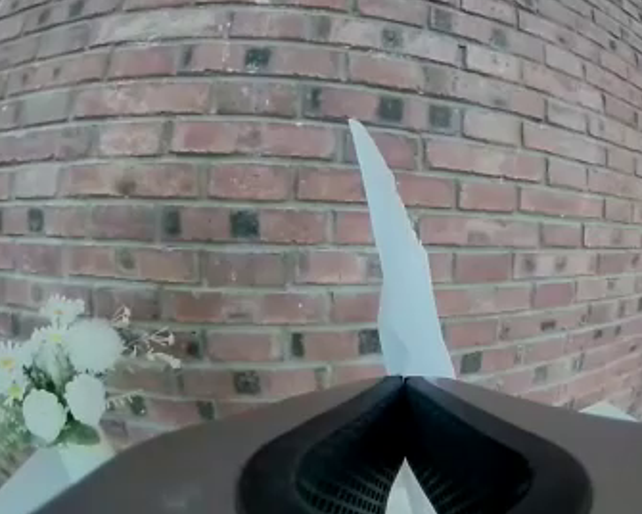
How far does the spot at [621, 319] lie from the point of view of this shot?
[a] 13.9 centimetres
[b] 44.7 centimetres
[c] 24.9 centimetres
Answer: [b] 44.7 centimetres
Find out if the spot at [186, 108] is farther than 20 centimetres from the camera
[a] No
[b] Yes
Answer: [b] Yes
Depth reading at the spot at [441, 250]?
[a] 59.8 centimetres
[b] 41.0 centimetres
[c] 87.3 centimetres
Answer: [b] 41.0 centimetres
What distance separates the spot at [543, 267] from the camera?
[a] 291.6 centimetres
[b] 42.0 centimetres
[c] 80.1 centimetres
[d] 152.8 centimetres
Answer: [b] 42.0 centimetres
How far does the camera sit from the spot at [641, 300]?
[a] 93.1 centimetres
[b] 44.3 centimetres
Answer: [b] 44.3 centimetres
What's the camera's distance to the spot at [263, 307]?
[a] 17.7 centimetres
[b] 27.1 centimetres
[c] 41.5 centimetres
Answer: [c] 41.5 centimetres
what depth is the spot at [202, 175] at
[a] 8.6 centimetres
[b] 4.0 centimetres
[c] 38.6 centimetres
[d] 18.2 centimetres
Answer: [c] 38.6 centimetres
